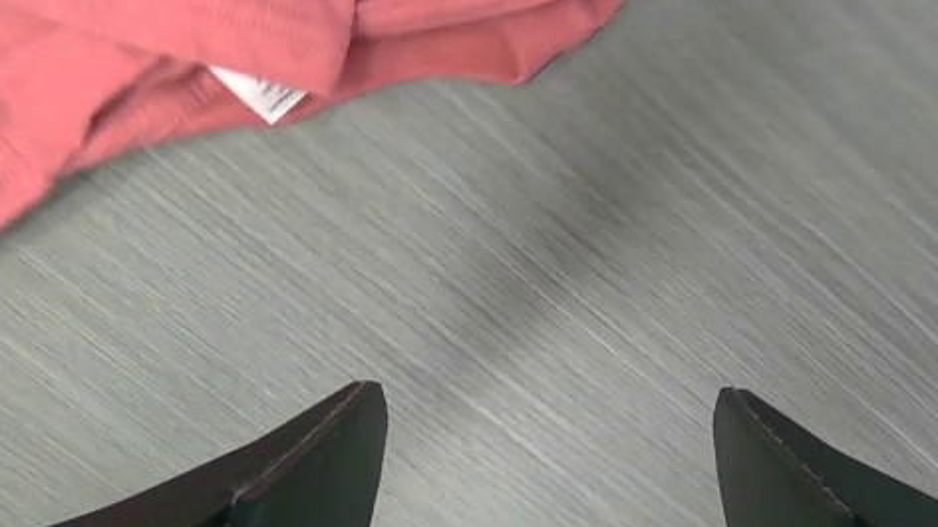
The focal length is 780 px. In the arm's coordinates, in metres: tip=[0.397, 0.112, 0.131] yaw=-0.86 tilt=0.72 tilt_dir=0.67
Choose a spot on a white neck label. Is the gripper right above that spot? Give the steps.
White neck label: pixel (255, 92)
Going straight down, the gripper lands at: (536, 311)
Gap right in the picture ≈ -0.085 m
Gap up in the picture ≈ 0.069 m
Picture right, in the arm's axes = (cos(yaw), sin(yaw)) = (cos(-0.86), sin(-0.86)) = (0.652, -0.758)
Picture up, in the arm's axes = (-sin(yaw), cos(yaw)) = (0.758, 0.652)
Move = gap right × picture right + gap up × picture up = -0.085 × (0.652, -0.758) + 0.069 × (0.758, 0.652) = (-0.003, 0.109) m
Goal = tip + move = (0.397, 0.112) + (-0.003, 0.109) = (0.394, 0.221) m
Length of the move = √((-0.003)² + 0.109²) = 0.109 m
Lined up (within 0.02 m)? 0.109 ≥ 0.02, so no
